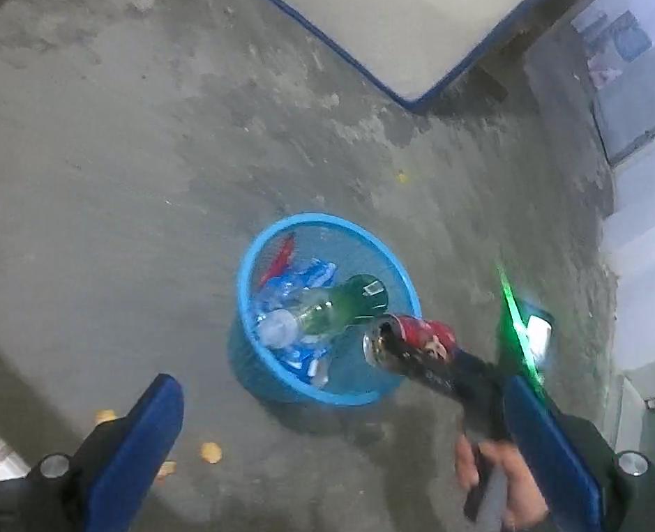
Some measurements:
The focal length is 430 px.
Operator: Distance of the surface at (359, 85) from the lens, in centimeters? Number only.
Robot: 113.1
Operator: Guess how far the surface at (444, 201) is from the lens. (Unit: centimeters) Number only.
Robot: 108.0
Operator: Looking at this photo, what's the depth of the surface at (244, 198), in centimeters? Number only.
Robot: 79.6
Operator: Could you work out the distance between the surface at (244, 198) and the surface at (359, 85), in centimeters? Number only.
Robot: 56.2
